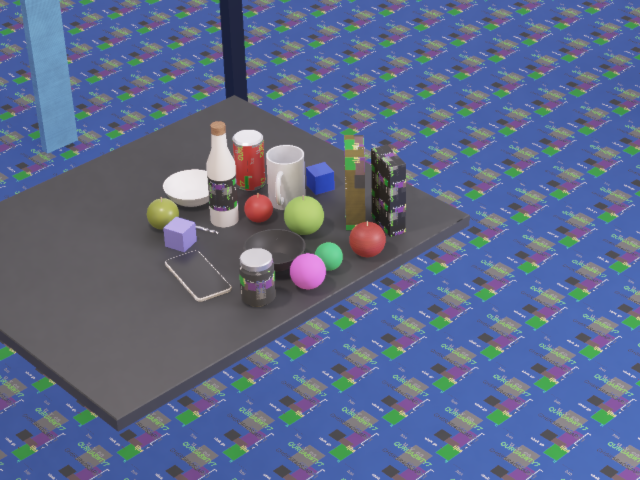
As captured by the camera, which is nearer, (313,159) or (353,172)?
(353,172)

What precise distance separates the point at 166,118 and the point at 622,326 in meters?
1.869

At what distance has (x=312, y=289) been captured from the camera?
9.685ft

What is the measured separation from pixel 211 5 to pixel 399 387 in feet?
8.223

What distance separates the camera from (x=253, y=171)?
10.599 ft

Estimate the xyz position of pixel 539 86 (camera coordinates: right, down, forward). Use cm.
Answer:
(79.1, -55.3, 536.2)

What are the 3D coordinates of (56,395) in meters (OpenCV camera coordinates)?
(-0.706, 0.417, 3.990)

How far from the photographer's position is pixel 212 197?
311.3cm

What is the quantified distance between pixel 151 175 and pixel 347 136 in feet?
1.630

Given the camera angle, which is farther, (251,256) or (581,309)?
(581,309)

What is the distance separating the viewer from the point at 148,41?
226.08 inches

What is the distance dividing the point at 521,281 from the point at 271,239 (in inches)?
58.51

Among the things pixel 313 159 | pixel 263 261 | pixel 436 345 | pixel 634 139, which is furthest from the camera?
pixel 634 139

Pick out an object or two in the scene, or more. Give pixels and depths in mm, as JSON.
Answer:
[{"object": "box", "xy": [388, 190], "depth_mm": 3042}, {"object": "bottle", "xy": [221, 180], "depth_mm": 3081}]

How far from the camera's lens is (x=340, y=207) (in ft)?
10.494

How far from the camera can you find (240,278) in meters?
2.889

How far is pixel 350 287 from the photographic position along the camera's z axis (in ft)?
9.741

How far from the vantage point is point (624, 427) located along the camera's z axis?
12.555 ft
